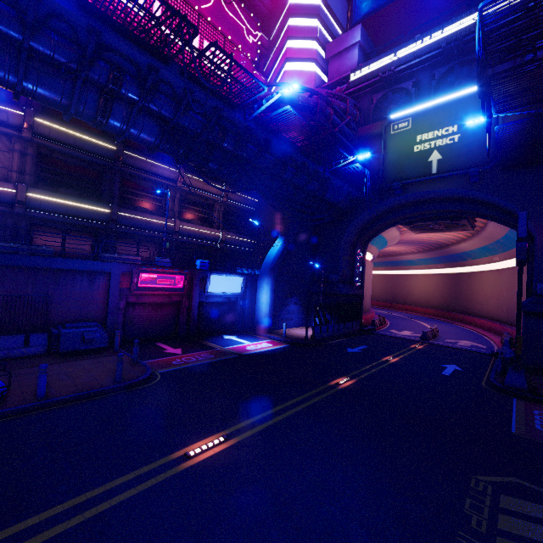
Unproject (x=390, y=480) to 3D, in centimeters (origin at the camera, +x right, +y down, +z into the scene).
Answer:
(278, 487, 633)

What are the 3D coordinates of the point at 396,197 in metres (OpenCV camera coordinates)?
(10.36, -6.15, 22.48)

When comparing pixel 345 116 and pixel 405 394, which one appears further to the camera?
pixel 345 116

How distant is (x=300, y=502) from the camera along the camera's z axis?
552 centimetres

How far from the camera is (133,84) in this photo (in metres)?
10.7

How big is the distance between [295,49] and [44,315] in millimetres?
34179

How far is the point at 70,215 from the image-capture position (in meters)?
18.5

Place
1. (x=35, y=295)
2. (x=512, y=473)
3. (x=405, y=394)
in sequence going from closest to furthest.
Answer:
(x=512, y=473)
(x=405, y=394)
(x=35, y=295)

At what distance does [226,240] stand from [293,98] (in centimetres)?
1390

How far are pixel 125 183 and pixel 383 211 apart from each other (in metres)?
22.3

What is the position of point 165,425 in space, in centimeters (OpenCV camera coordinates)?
(-310, 453, 798)

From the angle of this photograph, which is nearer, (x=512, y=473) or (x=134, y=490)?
(x=134, y=490)

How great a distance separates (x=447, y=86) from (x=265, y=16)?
23.3m

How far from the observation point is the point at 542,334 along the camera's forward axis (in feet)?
52.2

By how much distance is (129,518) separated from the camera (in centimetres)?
489

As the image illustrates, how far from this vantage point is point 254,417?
8.82 meters

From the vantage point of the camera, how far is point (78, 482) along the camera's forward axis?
5648 millimetres

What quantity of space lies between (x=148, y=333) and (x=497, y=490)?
17.7 meters

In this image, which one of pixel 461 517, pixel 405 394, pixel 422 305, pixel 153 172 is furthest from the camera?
pixel 422 305

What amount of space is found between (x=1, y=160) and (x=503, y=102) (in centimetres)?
2689

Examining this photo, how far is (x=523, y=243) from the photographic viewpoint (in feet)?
31.7

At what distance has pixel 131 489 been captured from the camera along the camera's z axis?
5.57 metres

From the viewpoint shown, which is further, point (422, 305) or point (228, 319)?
point (422, 305)
